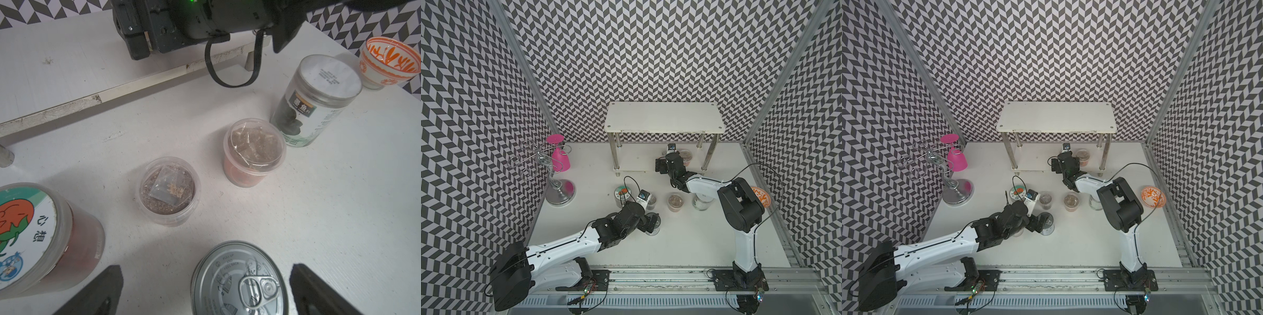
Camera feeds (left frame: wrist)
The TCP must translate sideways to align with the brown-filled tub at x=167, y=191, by 0.032 metres left.
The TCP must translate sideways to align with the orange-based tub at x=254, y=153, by 0.069 metres right.
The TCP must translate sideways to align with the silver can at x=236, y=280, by 0.031 metres right.
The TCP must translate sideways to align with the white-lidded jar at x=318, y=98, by 0.155 metres right.
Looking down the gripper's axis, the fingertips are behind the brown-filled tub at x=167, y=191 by 0.095 metres.
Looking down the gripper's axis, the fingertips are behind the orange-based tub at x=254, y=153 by 0.140 metres.
